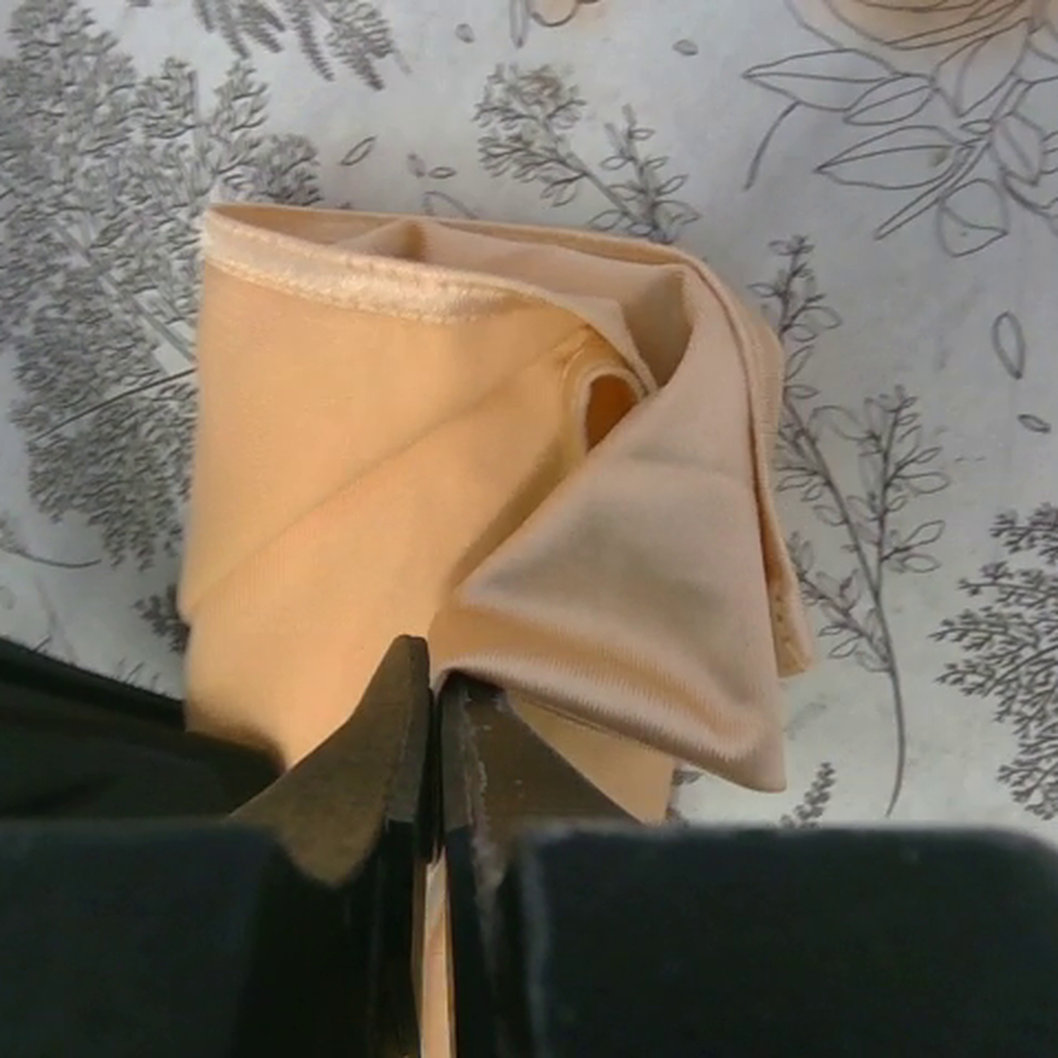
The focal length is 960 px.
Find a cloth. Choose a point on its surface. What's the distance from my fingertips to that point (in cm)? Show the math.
Where the fingertips would meet: pixel (438, 657), depth ≈ 14.9 cm
Cloth: pixel (490, 428), depth ≈ 14.3 cm
Forward = object depth - fingertip depth = 14.3 - 14.9 = -0.6 cm
Right of the fingertips ≈ 0.8 cm
Down from the fingertips ≈ -3.5 cm
Total distance = √(forward² + right² + down²) = √((-0.6)² + 0.8² + (-3.5)²) = 3.6 cm
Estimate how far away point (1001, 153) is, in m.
0.125
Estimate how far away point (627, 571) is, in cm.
13.1
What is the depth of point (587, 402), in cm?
14.0
